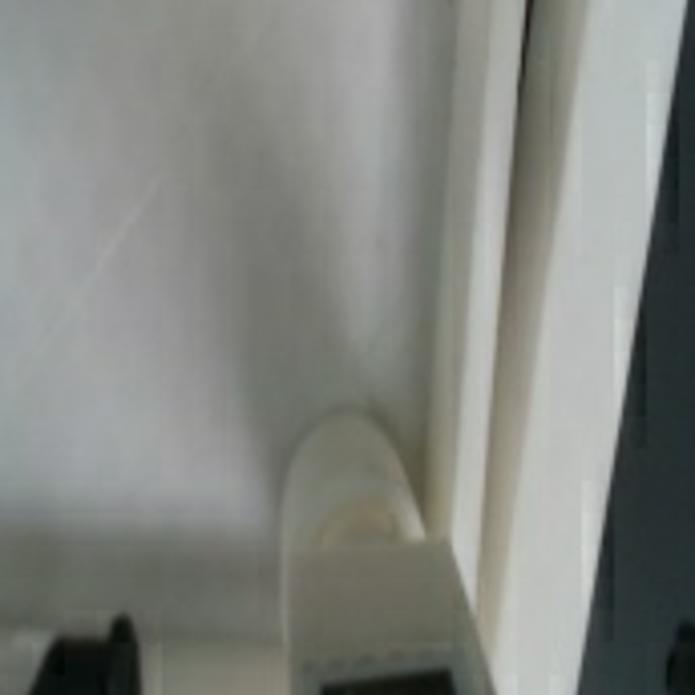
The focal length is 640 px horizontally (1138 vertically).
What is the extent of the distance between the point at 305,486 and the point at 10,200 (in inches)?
2.96

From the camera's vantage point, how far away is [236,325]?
15.3 cm

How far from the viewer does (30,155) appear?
144mm

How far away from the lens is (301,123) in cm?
15.0

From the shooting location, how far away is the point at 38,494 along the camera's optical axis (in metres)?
0.153

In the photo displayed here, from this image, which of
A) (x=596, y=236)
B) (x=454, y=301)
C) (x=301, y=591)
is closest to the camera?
(x=301, y=591)

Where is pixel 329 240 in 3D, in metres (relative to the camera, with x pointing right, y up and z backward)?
(-0.004, 0.015, -0.154)

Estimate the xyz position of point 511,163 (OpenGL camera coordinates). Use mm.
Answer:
(37, 23, -142)

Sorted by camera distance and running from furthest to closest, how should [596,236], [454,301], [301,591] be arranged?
[454,301], [596,236], [301,591]

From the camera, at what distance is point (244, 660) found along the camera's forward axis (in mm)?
156

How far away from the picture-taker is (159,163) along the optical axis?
0.484ft

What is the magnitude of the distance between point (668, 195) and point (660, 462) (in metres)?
0.041

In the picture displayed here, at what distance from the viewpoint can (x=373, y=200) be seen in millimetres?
154

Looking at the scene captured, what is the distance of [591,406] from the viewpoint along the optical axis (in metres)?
0.137

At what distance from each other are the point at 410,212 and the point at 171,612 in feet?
0.265

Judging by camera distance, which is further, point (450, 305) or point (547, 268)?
point (450, 305)

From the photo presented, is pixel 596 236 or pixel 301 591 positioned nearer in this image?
pixel 301 591

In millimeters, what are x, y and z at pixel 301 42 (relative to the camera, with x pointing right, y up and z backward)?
(-11, 40, -148)

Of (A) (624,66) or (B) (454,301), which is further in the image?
(B) (454,301)

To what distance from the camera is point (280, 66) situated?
0.148 metres

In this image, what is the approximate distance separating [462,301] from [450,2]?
0.040 m

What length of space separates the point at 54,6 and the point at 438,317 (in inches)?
3.75

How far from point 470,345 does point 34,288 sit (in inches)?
3.90
